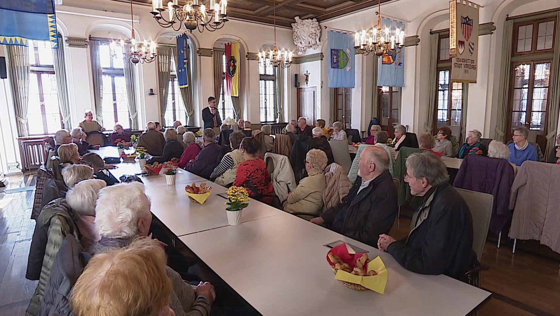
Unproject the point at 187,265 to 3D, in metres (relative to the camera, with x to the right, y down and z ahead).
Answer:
(-0.62, 0.73, 2.40)

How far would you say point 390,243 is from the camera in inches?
78.2

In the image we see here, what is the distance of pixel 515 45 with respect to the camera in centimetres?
735

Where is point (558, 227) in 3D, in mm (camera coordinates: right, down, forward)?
(2623, 656, 3143)

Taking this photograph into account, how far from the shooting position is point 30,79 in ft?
29.8

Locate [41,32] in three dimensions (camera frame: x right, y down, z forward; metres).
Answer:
(-2.43, -1.28, 3.74)

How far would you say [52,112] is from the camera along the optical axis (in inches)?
371

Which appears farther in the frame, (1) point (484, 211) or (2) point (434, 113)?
(2) point (434, 113)

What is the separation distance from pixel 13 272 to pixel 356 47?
19.9 ft

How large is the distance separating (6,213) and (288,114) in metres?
8.87

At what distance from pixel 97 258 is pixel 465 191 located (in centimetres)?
220

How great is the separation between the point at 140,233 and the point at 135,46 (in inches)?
258

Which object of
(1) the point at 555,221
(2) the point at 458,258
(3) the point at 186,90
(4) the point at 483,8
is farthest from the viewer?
(3) the point at 186,90

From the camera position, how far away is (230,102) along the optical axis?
11.8 meters

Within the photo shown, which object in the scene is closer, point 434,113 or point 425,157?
point 425,157

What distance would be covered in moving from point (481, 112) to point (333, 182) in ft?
20.1

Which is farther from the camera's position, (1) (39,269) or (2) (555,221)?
(2) (555,221)

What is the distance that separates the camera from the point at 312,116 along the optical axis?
12.1 m

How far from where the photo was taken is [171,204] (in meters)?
3.06

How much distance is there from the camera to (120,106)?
33.4ft

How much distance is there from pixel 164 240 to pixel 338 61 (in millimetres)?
7567

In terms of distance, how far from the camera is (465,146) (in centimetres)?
569

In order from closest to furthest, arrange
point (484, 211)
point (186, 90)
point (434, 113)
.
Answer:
point (484, 211), point (434, 113), point (186, 90)
